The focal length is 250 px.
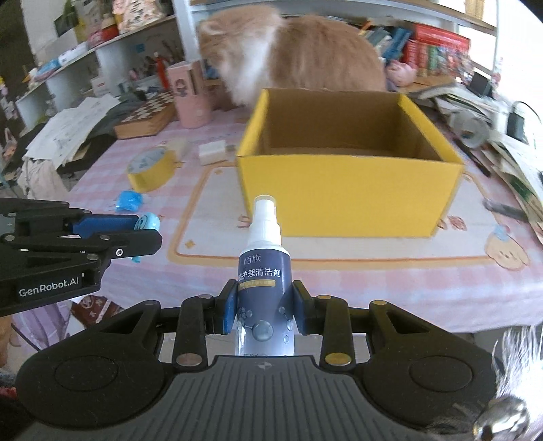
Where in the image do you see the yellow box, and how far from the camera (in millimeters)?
(346, 193), 252 millimeters

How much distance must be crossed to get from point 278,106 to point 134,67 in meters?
0.883

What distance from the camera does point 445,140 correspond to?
0.230 meters

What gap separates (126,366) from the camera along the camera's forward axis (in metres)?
0.049

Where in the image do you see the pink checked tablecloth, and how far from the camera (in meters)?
(373, 271), 0.269 meters

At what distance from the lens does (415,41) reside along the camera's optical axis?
51.9cm

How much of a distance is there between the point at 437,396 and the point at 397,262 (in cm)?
26.5

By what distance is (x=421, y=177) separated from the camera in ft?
0.725

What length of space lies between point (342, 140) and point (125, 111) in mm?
629

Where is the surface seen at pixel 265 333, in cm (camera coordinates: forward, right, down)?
(11.0, 0.1, 4.9)

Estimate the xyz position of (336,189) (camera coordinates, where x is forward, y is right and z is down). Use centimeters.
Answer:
(24.9, 7.6, -3.8)

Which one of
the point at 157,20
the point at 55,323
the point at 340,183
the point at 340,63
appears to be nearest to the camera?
the point at 340,183

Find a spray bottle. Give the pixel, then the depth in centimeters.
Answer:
(265, 268), 12.7 centimeters

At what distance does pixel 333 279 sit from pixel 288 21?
443mm

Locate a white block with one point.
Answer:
(213, 151)

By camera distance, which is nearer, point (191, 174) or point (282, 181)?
point (282, 181)

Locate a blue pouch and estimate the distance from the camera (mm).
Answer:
(129, 200), 378 mm

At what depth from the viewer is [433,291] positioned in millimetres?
238

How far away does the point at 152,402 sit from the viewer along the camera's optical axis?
4.1cm

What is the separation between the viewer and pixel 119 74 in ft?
2.600

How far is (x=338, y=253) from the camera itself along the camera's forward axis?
29.2 cm

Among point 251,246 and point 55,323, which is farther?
point 55,323
